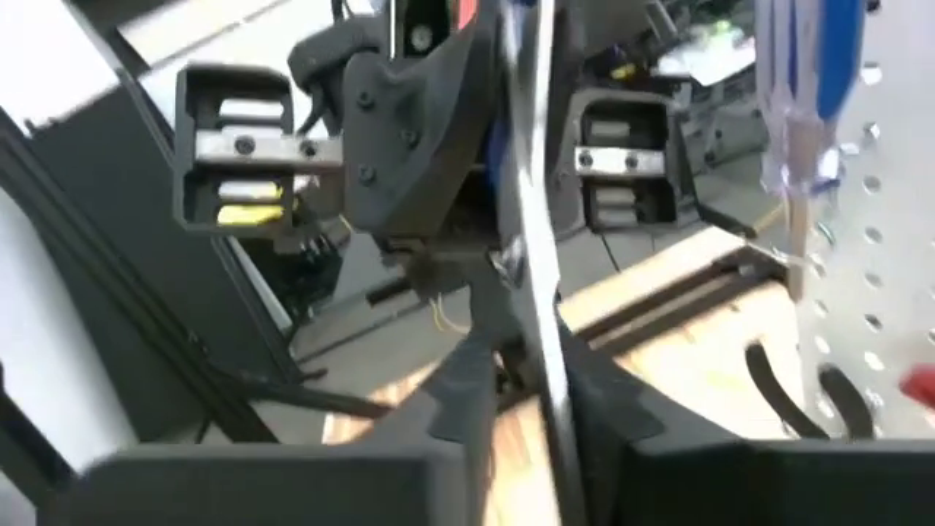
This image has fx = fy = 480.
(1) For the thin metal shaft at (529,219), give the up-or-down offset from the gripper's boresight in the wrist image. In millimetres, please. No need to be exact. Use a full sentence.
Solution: To line the gripper up with the thin metal shaft at (529,219) in its own frame, it must move 31 millimetres up.
